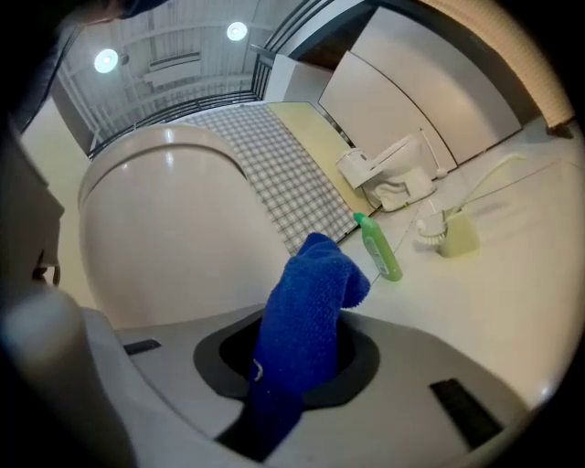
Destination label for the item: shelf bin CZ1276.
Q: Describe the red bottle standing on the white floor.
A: The bottle on the white floor is green, not red.
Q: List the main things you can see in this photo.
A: A blue cloth, a green bottle, toilet brushes with white and pale holders, a white toilet-like fixture, a checkered surface and ceiling lights are in view.
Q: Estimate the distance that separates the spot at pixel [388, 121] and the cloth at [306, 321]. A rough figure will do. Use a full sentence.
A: The 3D distance between the spot at pixel [388, 121] and the cloth at [306, 321] comes to 161 cm.
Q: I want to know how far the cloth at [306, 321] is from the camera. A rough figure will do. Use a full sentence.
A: In camera coordinates, the cloth at [306, 321] has a depth of 6 cm.
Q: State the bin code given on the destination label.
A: CZ1276
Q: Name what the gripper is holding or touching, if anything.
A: A blue cloth
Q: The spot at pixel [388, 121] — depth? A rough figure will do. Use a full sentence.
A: The spot at pixel [388, 121] appears at a camera distance of 90 cm.
